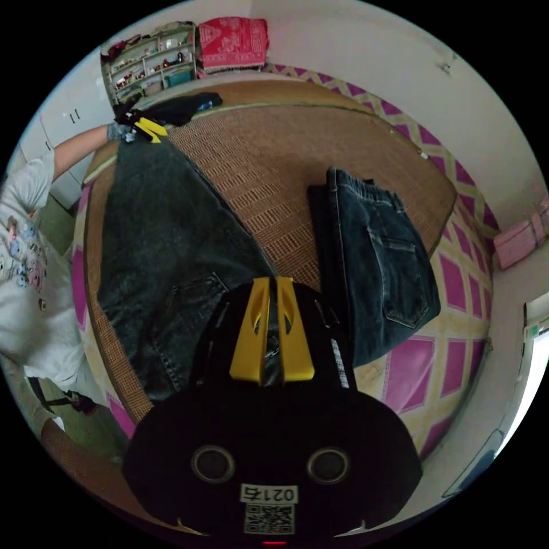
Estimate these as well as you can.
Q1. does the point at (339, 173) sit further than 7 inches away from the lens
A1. Yes.

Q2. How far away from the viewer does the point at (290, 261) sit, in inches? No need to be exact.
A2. 14

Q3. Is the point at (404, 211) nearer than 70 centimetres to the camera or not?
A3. Yes.

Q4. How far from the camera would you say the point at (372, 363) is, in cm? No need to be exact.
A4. 32

